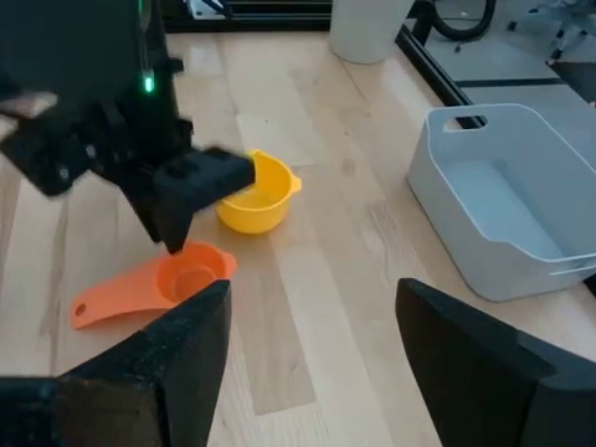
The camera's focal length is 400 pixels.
Check whether the distance from the camera to point (x=20, y=271) exceeds 74cm. Yes or no? No
What distance separates point (x=410, y=250) from the camera (centimeters)? Round it. Around 41cm
Give me the depth of point (x=361, y=170). Answer in centimeters. Round it. Around 47cm
